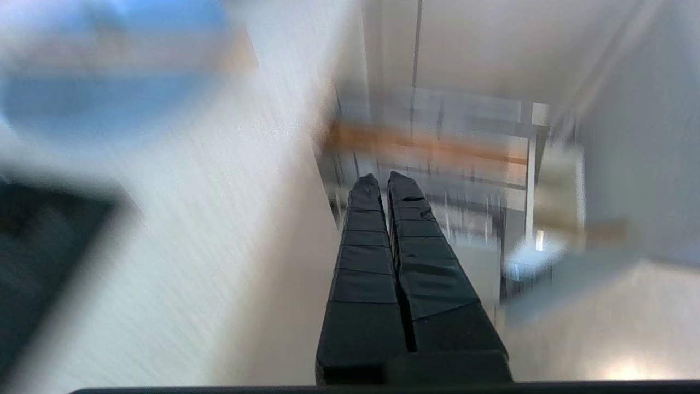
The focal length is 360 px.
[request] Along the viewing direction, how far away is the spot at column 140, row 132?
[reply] That's 0.271m.
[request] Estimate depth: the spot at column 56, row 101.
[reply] It's roughly 0.288m from the lens.
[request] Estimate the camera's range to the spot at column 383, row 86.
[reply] 0.731m from the camera.
